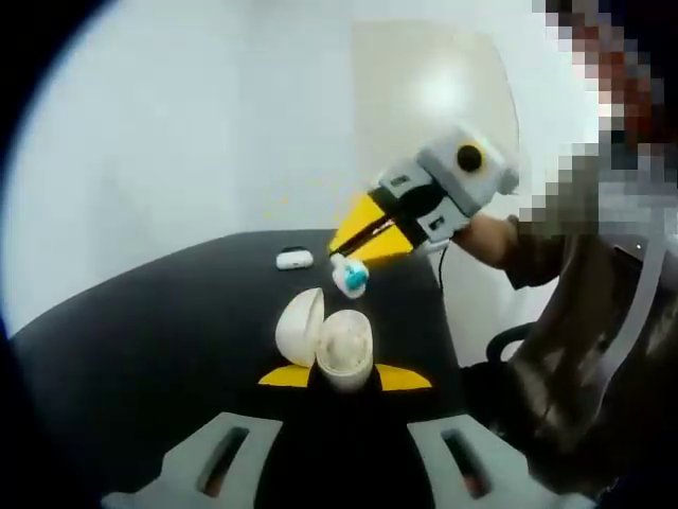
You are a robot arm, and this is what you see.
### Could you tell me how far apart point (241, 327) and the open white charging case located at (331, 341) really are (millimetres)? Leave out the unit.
121

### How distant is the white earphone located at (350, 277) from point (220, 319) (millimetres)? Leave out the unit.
153

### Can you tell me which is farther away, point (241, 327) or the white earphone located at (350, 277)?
point (241, 327)

